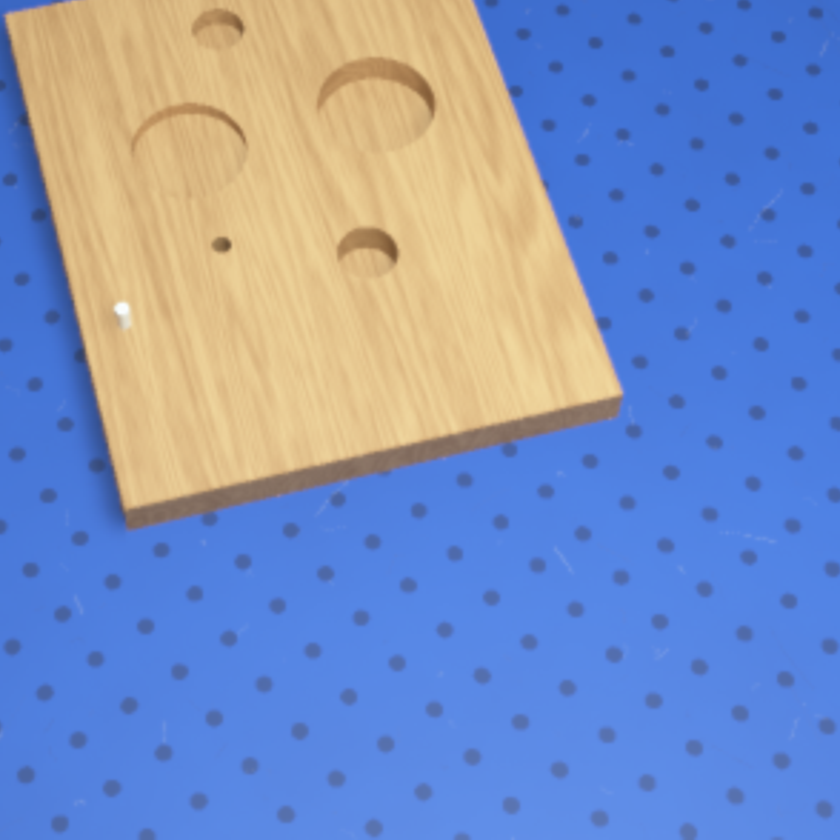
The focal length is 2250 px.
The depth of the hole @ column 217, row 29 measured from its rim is 0.8 cm.
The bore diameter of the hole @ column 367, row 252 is 1.9 cm.
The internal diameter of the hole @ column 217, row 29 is 1.8 cm.
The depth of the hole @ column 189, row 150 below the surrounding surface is 0.6 cm.
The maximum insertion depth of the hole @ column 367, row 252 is 1.2 cm.
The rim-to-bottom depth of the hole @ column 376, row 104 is 1.2 cm.
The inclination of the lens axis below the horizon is 62 deg.
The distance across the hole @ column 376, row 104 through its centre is 3.9 cm.
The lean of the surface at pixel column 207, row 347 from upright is 90 deg.
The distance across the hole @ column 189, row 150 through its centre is 3.8 cm.
